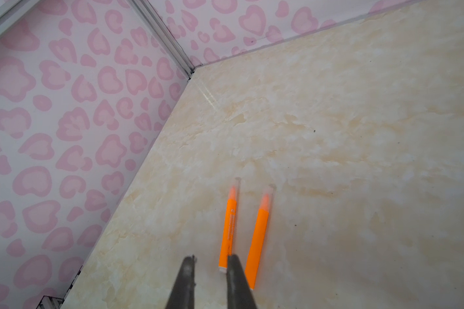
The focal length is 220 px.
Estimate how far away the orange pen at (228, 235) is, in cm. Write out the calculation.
Physical span ≈ 13.9 cm
Edges: (223, 272), (236, 178)
Span in the image = √((236 - 223)² + (272 - 178)²) = 95 px
Depth = focal length × physical span / span in the image = 220 × 13.9 / 95 = 32.2 cm
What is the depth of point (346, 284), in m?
0.228
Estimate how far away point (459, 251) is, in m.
0.197
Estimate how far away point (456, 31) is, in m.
0.306
